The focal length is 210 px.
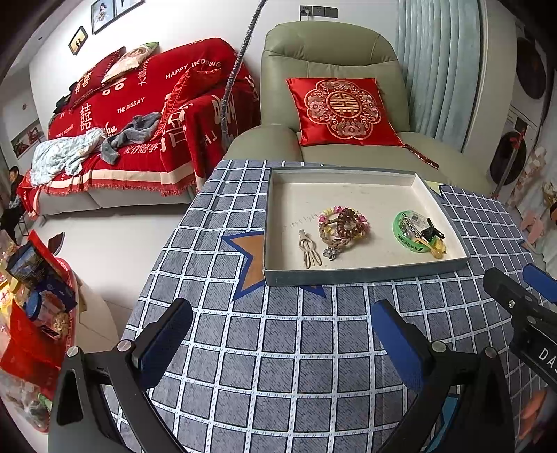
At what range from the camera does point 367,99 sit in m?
0.703

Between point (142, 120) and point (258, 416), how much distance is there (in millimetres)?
1318

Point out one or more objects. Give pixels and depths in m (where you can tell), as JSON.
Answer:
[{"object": "green bangle", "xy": [411, 232]}, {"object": "checked cloth", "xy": [296, 366], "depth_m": 0.187}, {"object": "hairpin", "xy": [309, 248], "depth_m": 0.278}, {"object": "tray", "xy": [366, 275], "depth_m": 0.231}]

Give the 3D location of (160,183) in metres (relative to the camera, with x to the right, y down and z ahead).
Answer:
(-0.547, -0.251, 0.844)

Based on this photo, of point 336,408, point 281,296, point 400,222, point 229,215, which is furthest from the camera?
point 229,215

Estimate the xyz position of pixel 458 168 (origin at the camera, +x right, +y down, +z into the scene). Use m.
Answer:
(0.644, -0.252, 0.552)

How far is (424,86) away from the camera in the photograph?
74.2 cm

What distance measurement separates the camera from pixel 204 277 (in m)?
0.263

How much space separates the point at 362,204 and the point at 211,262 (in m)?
0.251

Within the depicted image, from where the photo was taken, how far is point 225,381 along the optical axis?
7.01 inches

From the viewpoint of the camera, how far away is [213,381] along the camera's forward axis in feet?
0.583

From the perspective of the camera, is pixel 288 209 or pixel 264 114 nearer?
pixel 288 209

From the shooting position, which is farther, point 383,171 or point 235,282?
point 383,171

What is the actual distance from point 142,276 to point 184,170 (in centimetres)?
57.1

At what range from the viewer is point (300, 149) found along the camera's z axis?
28.66 inches

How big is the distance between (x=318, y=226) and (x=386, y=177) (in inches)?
7.46

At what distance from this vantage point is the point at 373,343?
0.642 ft

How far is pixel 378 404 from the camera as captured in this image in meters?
0.151
